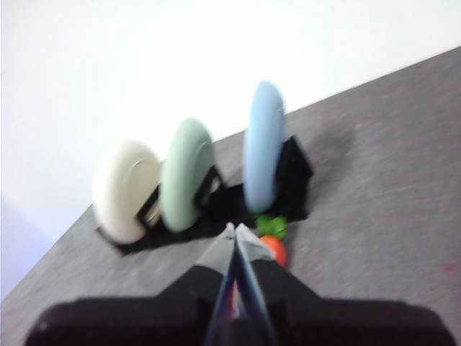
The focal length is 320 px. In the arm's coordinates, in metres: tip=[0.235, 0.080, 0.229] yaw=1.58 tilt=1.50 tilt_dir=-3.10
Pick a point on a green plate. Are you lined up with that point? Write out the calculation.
Green plate: at (185, 174)
Where the gripper would land if it went straight down: below the image
Offset right in the image ≈ -0.129 m
Offset up in the image ≈ 0.335 m
Image right, in the arm's axes = (cos(yaw), sin(yaw)) = (cos(1.58), sin(1.58)) = (-0.009, 1.000)
Image up, in the arm's axes = (-sin(yaw), cos(yaw)) = (-1.000, -0.009)
Move = offset right × image right + offset up × image up = -0.129 × (-0.009, 1.000) + 0.335 × (-1.000, -0.009) = (-0.334, -0.132) m
Target = tip + move = (0.235, 0.080) + (-0.334, -0.132) = (-0.099, -0.052) m
Length of the move = √((-0.334)² + (-0.132)²) = 0.359 m
Lined up (within 0.02 m)? 0.359 ≥ 0.02, so no
